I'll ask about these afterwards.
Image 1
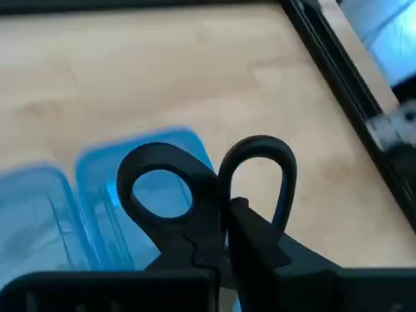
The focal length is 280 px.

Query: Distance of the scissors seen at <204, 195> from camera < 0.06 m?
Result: No
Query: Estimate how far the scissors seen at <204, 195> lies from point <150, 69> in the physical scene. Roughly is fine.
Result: 0.31 m
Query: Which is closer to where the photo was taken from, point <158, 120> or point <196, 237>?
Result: Point <196, 237>
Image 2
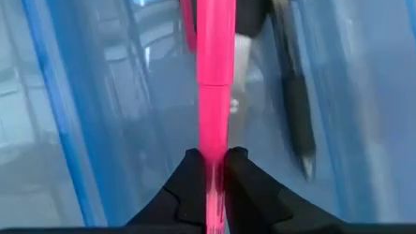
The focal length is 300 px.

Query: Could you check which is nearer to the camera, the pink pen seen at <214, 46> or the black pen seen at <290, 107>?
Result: The pink pen
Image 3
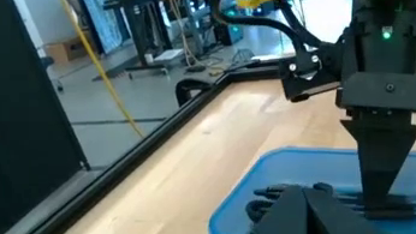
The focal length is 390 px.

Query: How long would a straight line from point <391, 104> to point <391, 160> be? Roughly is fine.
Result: 0.07 m
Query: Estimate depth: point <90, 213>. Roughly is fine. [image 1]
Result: 0.28 m
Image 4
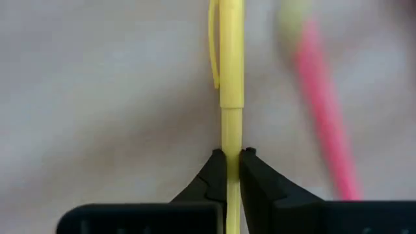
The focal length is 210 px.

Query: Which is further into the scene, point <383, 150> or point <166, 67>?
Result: Point <383, 150>
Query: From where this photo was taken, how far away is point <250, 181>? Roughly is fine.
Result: 0.08 m
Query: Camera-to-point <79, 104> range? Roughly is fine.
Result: 0.11 m
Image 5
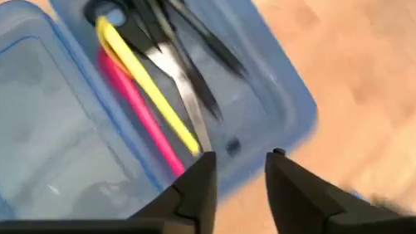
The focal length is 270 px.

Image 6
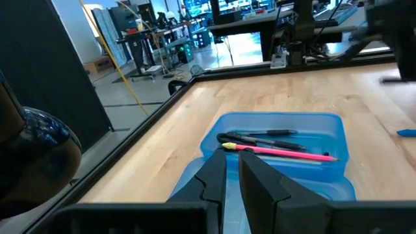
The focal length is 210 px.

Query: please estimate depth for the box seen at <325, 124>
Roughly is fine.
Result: 0.37 m
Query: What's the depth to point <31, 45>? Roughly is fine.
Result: 1.76 m
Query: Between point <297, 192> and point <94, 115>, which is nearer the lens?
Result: Point <297, 192>
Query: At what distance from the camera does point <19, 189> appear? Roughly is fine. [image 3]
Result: 2.27 m
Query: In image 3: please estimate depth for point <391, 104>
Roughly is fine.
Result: 0.24 m
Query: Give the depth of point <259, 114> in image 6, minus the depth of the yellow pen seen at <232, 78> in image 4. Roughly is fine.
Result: 0.32 m
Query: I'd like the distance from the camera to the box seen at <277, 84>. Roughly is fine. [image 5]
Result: 0.26 m
